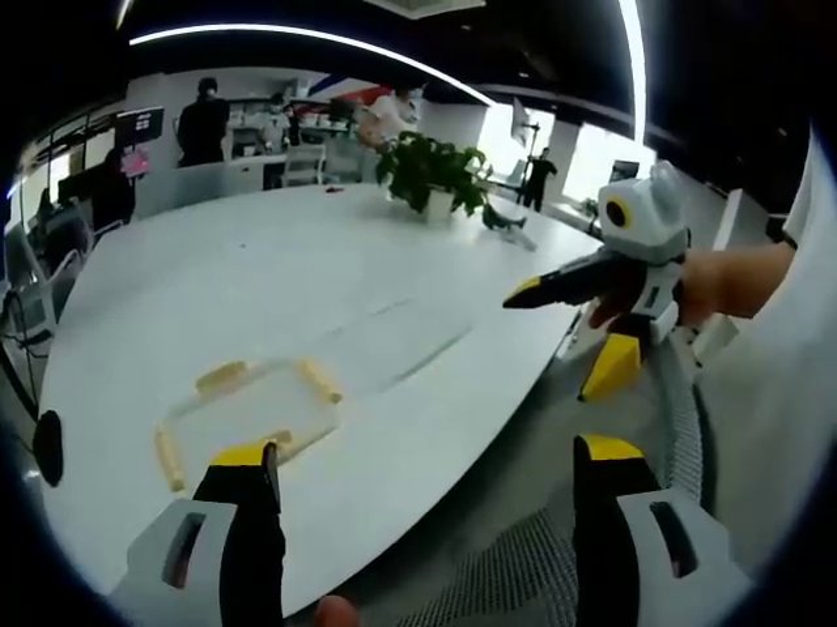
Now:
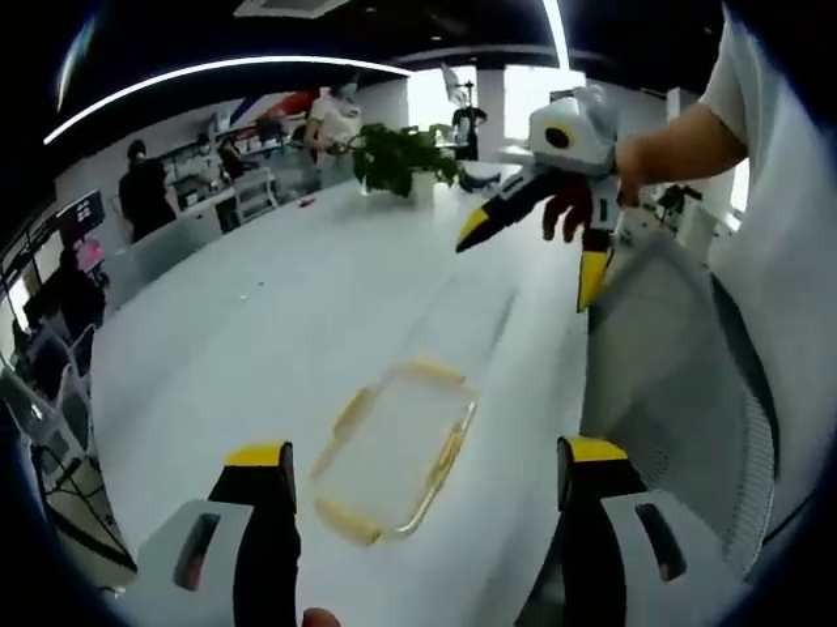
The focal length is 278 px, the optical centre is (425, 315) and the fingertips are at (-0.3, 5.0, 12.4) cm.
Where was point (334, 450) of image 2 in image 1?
[197, 403]
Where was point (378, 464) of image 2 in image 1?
[217, 433]
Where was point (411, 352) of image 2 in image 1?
[309, 353]
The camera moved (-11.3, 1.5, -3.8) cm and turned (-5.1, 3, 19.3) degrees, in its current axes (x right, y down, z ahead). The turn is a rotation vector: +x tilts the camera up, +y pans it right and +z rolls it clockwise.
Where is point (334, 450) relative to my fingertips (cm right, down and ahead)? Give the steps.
Same point in image 1: (197, 403)
Lens distortion: too large to triangulate
Estimated depth ≈ 23.9 cm
Right of the camera ≈ -9.0 cm
Down from the camera ≈ 13.2 cm
From the fingertips = (right, down, depth) - fingertips = (-9.0, 13.2, 23.9) - (-0.3, 5.0, 12.4) = (-8.7, 8.2, 11.5) cm
Between the fingers? no
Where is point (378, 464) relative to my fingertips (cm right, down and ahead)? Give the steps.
Same point in image 1: (217, 433)
Lens distortion: too large to triangulate
Estimated depth ≈ 22.8 cm
Right of the camera ≈ -4.4 cm
Down from the camera ≈ 13.8 cm
From the fingertips = (right, down, depth) - fingertips = (-4.4, 13.8, 22.8) - (-0.3, 5.0, 12.4) = (-4.1, 8.8, 10.4) cm
Between the fingers? no
